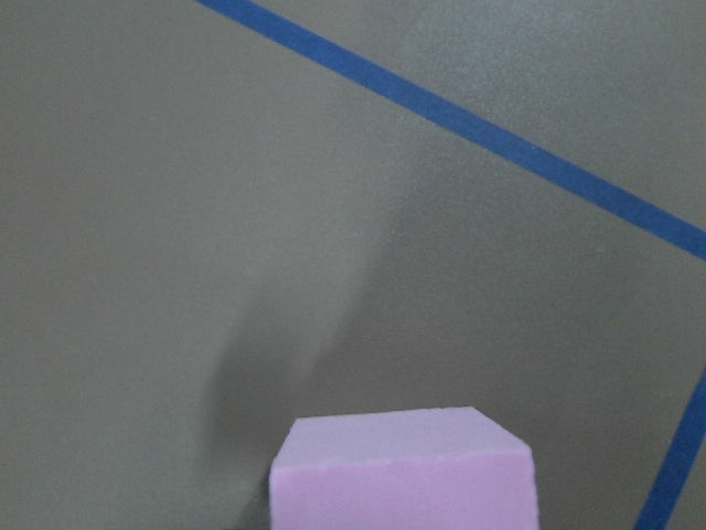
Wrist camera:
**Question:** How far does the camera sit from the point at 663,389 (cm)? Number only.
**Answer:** 18.3

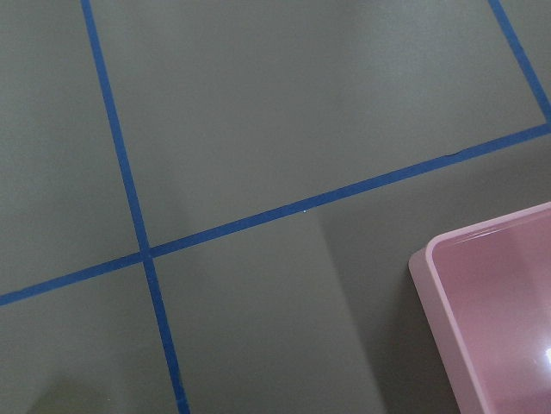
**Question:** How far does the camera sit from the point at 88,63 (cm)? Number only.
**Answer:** 42.8

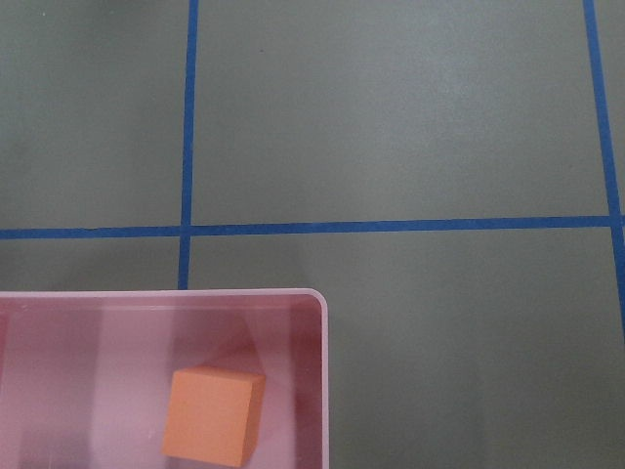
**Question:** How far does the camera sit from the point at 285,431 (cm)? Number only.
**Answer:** 39.4

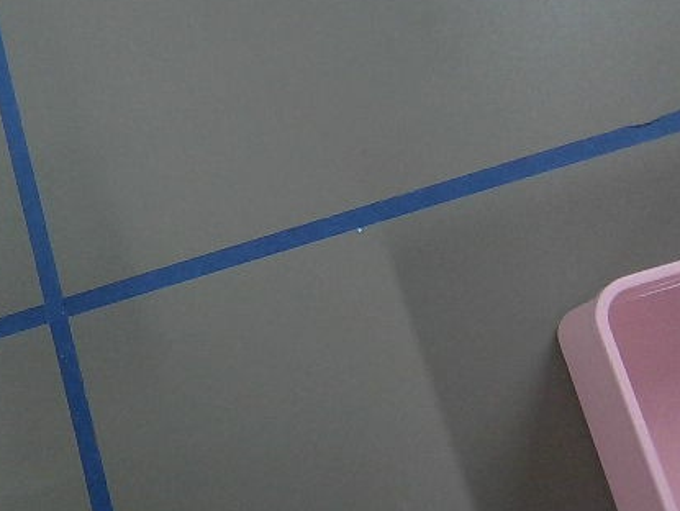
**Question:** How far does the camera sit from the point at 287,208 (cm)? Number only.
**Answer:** 38.3

